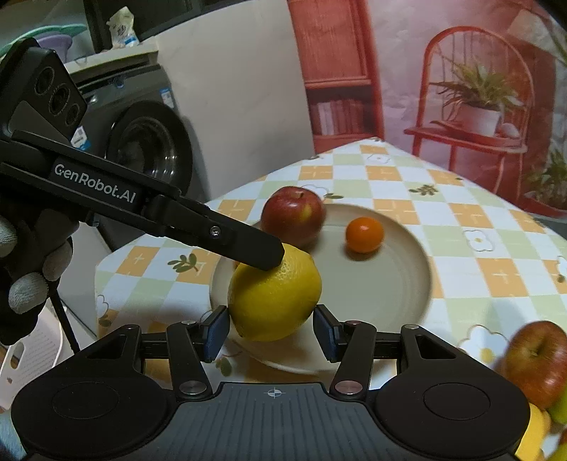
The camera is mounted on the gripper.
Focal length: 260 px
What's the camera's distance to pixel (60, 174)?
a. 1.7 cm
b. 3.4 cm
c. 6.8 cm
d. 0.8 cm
c. 6.8 cm
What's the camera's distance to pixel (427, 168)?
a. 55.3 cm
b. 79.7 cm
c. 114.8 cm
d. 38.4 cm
d. 38.4 cm
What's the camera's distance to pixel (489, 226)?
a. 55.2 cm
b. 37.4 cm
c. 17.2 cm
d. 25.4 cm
d. 25.4 cm
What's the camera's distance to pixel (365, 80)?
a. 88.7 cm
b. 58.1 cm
b. 58.1 cm
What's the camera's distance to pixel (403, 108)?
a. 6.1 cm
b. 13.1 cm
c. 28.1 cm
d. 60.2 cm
d. 60.2 cm
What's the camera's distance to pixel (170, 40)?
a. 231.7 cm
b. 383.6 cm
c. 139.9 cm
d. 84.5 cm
d. 84.5 cm
